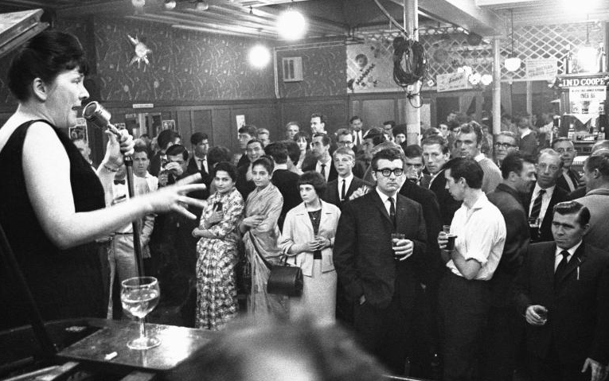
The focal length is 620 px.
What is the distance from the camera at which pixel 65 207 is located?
151 cm

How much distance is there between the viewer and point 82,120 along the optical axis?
8.76 m

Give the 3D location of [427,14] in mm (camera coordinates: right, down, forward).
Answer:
(2009, -2886, 10204)

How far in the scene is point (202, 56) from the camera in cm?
1266

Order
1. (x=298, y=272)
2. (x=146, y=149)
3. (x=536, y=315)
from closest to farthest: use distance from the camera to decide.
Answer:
(x=536, y=315) → (x=298, y=272) → (x=146, y=149)

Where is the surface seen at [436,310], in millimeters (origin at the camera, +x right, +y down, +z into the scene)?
(982, 894, 4660)

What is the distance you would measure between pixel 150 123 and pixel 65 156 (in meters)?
9.76

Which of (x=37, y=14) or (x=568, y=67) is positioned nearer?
(x=37, y=14)

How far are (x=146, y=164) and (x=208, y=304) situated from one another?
1.83m

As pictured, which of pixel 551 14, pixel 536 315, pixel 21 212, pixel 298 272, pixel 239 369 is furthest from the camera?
pixel 551 14

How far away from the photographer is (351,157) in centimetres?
579

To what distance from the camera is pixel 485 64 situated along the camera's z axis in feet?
45.1

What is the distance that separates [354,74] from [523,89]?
3.86 meters

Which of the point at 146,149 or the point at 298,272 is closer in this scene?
the point at 298,272

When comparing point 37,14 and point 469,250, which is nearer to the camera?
point 37,14

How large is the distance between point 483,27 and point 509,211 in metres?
7.95

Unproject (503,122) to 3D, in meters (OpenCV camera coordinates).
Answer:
(3.91, -1.35, 12.29)

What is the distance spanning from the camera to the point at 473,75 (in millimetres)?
13520

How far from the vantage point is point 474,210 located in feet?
13.3

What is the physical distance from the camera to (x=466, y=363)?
12.8ft

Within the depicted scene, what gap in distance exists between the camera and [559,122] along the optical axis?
39.6 feet

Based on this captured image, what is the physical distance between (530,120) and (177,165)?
8.95 m

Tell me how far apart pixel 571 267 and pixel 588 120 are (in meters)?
7.61
